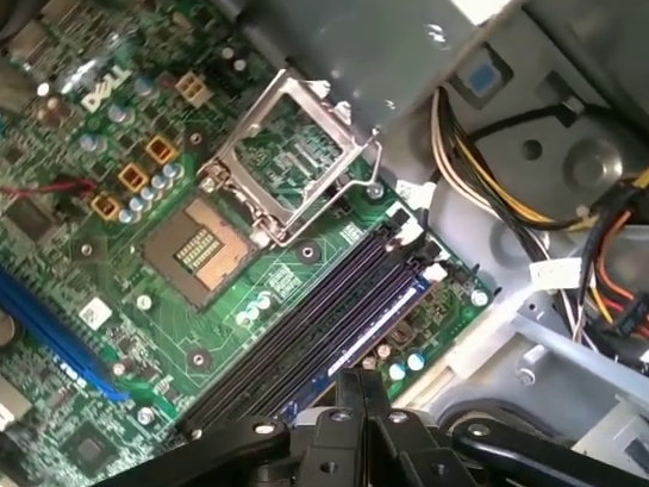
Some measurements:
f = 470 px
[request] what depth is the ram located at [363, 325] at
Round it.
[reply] Looks like 0.22 m.
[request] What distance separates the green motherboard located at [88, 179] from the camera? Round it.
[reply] The camera is 0.22 m from the green motherboard located at [88, 179].
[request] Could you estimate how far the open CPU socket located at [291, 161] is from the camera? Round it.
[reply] Roughly 0.22 m from the viewpoint.
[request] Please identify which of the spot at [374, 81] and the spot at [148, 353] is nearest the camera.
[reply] It looks like the spot at [374, 81] is nearer.
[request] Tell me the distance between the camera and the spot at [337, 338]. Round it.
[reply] The spot at [337, 338] sits about 0.22 m away.
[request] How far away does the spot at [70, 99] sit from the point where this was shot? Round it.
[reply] It's about 0.22 m away.
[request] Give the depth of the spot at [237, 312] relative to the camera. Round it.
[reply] Approximately 0.23 m.
